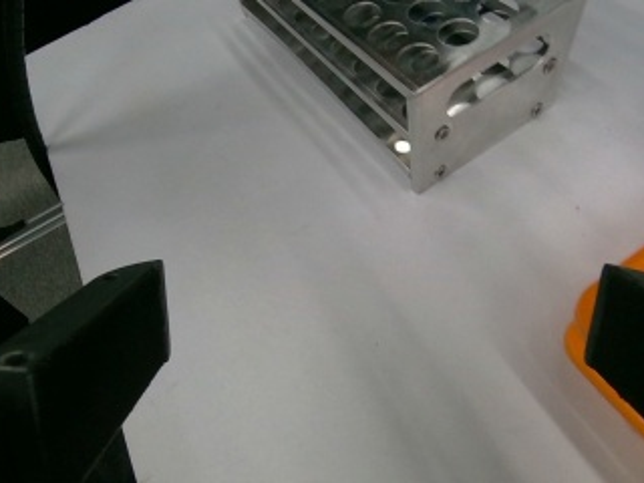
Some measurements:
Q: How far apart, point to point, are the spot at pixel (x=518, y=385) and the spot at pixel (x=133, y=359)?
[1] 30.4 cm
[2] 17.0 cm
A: 2
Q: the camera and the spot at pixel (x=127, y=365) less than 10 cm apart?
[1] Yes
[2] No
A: 1
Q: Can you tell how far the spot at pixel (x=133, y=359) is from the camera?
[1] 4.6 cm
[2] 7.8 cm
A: 2
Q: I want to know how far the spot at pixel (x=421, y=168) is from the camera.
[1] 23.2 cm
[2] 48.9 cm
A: 1
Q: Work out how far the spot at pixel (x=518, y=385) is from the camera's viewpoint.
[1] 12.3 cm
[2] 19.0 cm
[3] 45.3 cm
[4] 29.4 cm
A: 2
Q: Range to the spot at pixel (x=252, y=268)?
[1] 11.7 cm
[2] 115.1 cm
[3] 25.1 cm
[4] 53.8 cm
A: 3
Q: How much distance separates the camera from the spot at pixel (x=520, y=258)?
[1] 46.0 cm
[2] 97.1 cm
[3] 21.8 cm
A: 3
